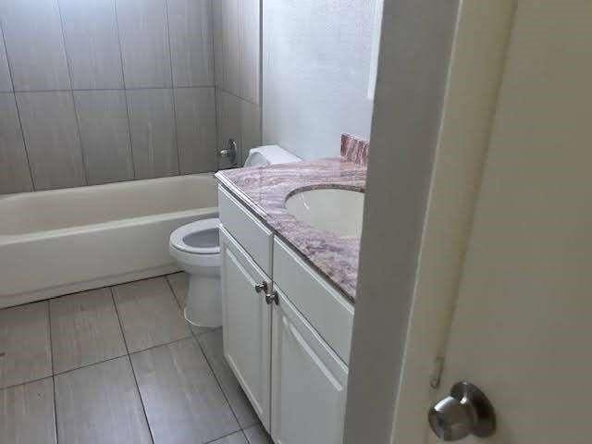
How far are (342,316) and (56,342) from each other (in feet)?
5.64

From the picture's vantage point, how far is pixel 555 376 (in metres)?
0.41

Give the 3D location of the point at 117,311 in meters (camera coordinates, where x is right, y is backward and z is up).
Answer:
(-0.94, -2.36, -0.47)

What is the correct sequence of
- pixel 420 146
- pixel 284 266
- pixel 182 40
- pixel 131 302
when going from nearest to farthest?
pixel 420 146 → pixel 284 266 → pixel 131 302 → pixel 182 40

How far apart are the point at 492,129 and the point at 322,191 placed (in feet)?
3.63

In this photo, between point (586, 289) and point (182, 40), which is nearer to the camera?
point (586, 289)

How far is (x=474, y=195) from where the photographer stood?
47 centimetres

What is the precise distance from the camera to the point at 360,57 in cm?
162

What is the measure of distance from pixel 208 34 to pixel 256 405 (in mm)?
2426

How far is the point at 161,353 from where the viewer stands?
2.06 metres

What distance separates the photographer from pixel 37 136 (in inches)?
110

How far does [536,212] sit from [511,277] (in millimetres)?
73

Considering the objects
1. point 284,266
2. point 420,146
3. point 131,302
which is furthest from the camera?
point 131,302

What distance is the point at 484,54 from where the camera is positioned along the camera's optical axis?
42 centimetres

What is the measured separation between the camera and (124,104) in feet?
9.70

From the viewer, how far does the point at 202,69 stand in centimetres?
308

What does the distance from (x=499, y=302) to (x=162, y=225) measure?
2336 millimetres

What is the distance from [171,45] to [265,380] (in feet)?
7.69

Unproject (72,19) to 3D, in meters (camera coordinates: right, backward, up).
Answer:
(-1.31, -2.64, 1.19)

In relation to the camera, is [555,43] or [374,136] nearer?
[555,43]

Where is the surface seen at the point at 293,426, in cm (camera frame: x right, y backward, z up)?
(-1, -131, -60)

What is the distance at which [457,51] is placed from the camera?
1.47ft

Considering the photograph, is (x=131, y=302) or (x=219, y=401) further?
(x=131, y=302)
